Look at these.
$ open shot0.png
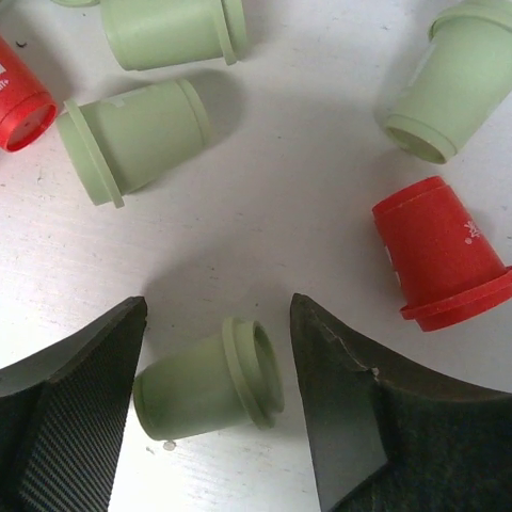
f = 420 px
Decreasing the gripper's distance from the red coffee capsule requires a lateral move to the right.
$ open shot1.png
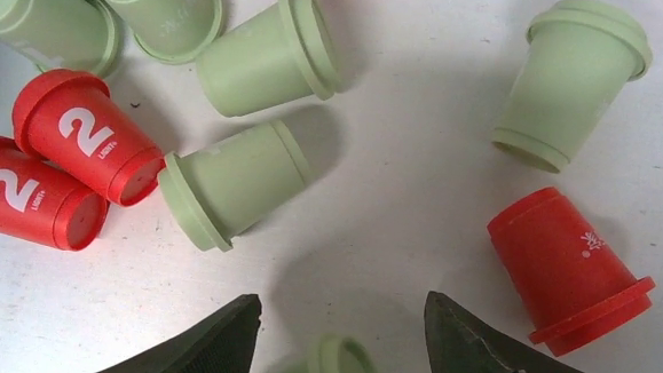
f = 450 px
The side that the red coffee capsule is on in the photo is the left.
